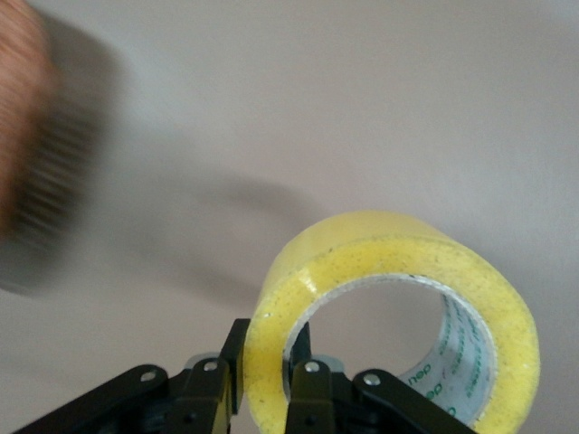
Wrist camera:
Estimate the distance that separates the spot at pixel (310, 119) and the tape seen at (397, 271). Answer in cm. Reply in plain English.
In the real scene, the spot at pixel (310, 119) and the tape seen at (397, 271) are separated by 20.8 cm, point to point.

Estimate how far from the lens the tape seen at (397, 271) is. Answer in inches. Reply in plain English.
The distance between the lens and the tape seen at (397, 271) is 4.8 in.

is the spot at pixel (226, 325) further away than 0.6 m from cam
no

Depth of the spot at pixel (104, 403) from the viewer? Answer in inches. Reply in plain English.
Seen from the camera, the spot at pixel (104, 403) lies at a depth of 3.9 in.

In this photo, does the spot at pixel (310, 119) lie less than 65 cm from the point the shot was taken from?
yes

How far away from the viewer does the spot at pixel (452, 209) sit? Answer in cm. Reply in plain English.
Seen from the camera, the spot at pixel (452, 209) lies at a depth of 31.1 cm.

